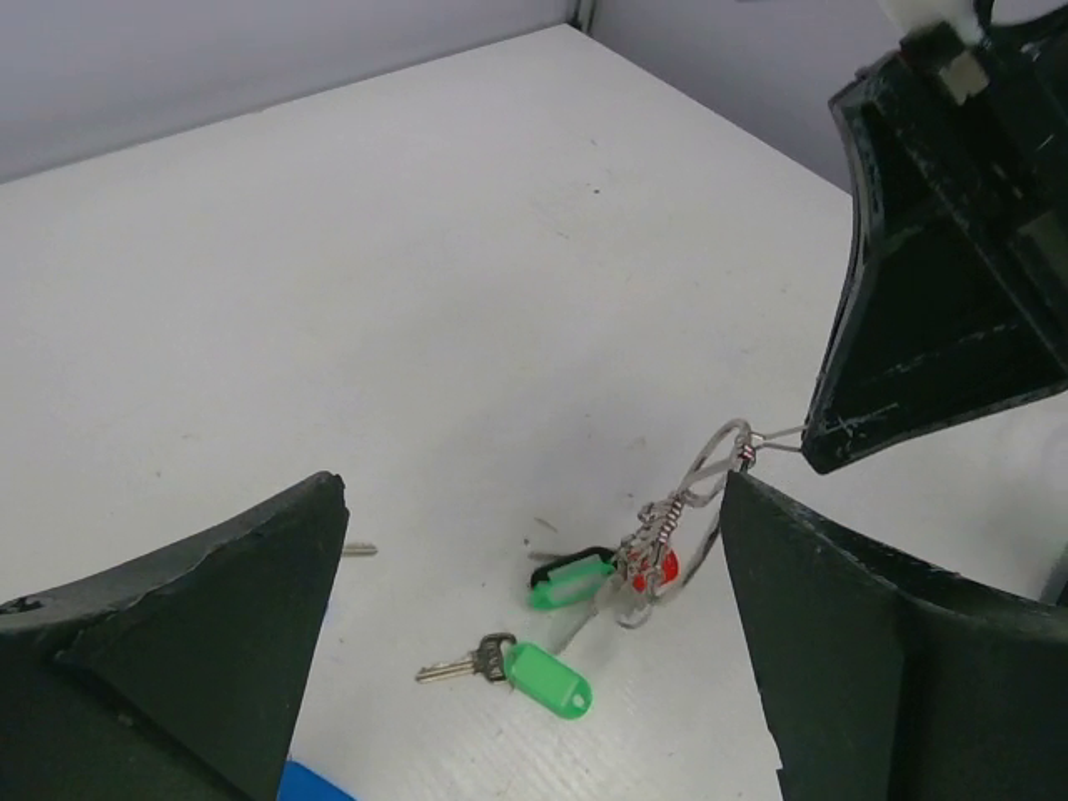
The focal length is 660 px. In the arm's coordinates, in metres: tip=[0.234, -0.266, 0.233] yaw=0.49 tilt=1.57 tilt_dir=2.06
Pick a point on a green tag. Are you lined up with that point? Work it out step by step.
Green tag: at (536, 671)
Where the gripper would land, going straight down: (468, 723)
Error right in the image ≈ 0.032 m
Error up in the image ≈ 0.024 m
Image right, in the arm's axes = (cos(yaw), sin(yaw)) = (cos(0.49), sin(0.49)) = (0.882, 0.471)
Image up, in the arm's axes = (-sin(yaw), cos(yaw)) = (-0.471, 0.882)
Move = error right × image right + error up × image up = 0.032 × (0.882, 0.471) + 0.024 × (-0.471, 0.882) = (0.017, 0.036) m
New position = tip + move = (0.234, -0.266) + (0.017, 0.036) = (0.251, -0.230) m
Distance to move = √(0.017² + 0.036²) = 0.040 m
Lined up (within 0.02 m)? 0.040 ≥ 0.02, so no
